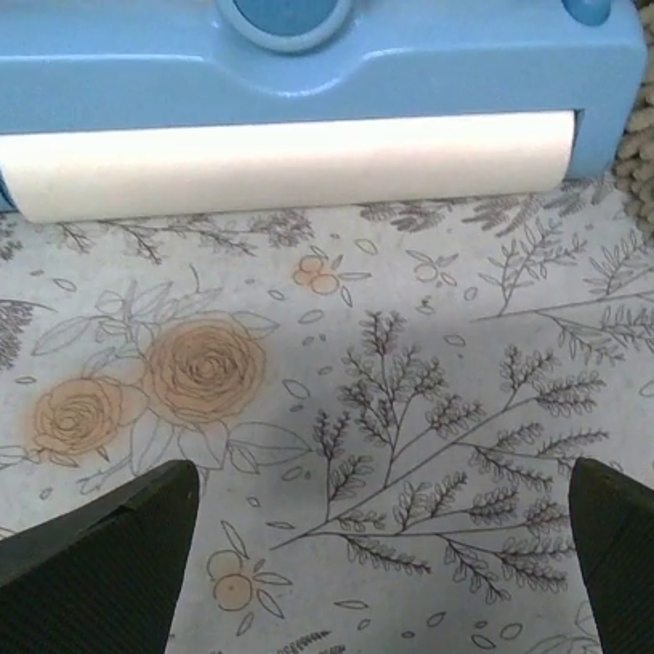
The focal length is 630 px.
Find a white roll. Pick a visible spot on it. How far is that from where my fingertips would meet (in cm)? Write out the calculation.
Where the fingertips would meet: at (382, 470), depth ≈ 14.9 cm
White roll: at (100, 175), depth ≈ 18.4 cm
Ahead = object depth - fingertip depth = 18.4 - 14.9 = 3.5 cm
Right of the fingertips ≈ -8.4 cm
Down from the fingertips ≈ -8.3 cm
Total distance = √(ahead² + right² + down²) = √(3.5² + (-8.4)² + (-8.3)²) = 12.3 cm
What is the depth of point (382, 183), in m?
0.20
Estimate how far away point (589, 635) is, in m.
0.16
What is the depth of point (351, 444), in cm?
18.1
